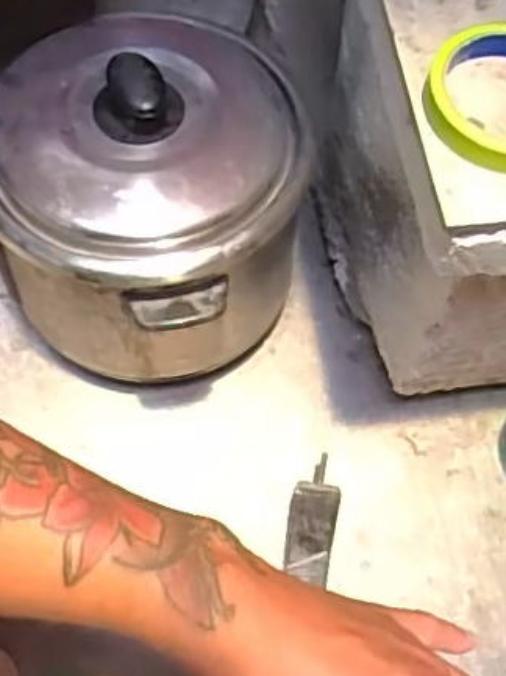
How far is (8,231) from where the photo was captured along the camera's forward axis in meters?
0.62

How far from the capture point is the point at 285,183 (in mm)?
620

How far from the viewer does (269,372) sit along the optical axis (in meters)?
0.80

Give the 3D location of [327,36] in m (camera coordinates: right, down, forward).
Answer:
(0.082, -0.333, 0.966)

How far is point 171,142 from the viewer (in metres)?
0.62

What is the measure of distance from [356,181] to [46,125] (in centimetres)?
25.2

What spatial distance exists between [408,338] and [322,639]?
37.2cm

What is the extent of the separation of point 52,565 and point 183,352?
16.58 inches

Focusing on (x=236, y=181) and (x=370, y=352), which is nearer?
(x=236, y=181)

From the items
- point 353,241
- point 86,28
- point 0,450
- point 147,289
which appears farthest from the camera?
point 353,241

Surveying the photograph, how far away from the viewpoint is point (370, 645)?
1.060ft

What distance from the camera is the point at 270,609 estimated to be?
0.32m

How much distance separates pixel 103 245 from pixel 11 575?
0.34m

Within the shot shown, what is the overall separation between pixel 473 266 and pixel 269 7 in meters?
0.58

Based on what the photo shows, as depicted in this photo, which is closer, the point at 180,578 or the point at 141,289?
the point at 180,578

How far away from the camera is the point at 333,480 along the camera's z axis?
742 millimetres

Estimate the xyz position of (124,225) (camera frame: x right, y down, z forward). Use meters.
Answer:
(-0.088, -0.077, 0.602)

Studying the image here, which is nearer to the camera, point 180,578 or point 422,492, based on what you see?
point 180,578

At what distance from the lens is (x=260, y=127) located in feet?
2.15

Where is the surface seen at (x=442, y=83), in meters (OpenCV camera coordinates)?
(0.108, -0.145, 0.498)

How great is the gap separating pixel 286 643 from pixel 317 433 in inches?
18.02

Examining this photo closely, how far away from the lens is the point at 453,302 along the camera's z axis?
0.58 meters

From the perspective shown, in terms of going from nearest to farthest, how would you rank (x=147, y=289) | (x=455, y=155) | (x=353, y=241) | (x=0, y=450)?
(x=0, y=450) < (x=455, y=155) < (x=147, y=289) < (x=353, y=241)
